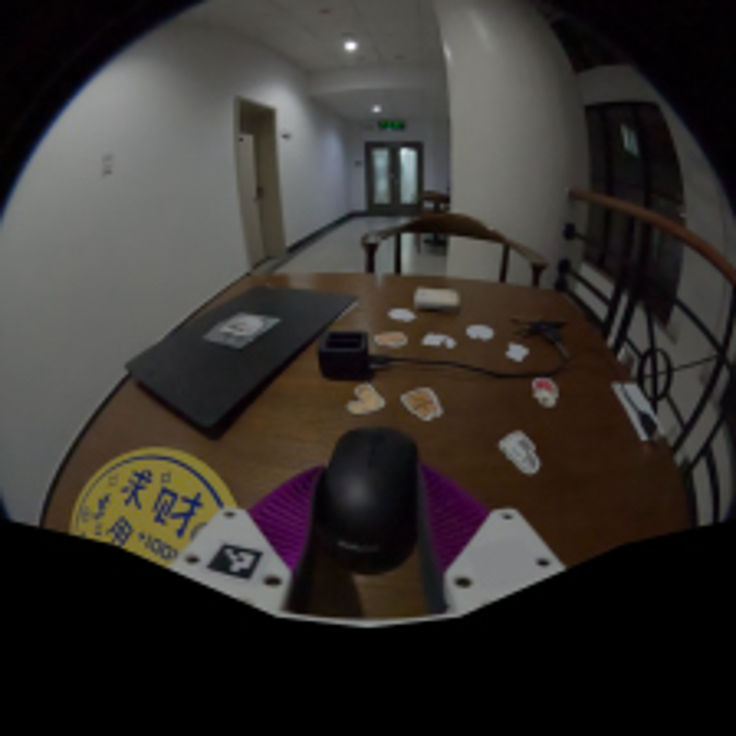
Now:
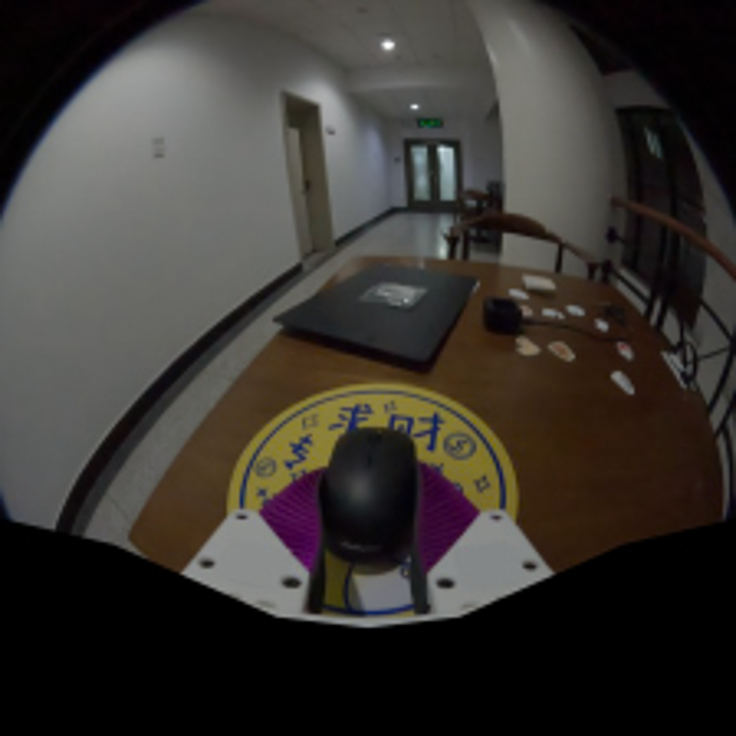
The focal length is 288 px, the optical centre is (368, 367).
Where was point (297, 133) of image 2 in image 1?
[251, 139]
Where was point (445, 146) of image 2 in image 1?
[407, 148]
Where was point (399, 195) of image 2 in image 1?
[358, 199]
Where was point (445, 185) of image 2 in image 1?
[405, 188]
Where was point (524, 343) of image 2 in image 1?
[364, 393]
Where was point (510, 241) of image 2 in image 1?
[457, 243]
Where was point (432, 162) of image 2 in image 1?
[393, 165]
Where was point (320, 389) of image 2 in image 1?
[129, 448]
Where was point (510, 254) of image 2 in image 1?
[456, 257]
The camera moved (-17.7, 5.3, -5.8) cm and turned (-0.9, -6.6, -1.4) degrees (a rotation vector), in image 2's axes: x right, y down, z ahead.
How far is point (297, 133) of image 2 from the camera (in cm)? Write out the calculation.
Same point in image 1: (251, 139)
Lens distortion: too large to triangulate
Depth by eye ≈ 251.1 cm
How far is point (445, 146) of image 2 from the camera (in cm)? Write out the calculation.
Same point in image 1: (407, 148)
Lens distortion: too large to triangulate
Depth by eye ≈ 481.0 cm
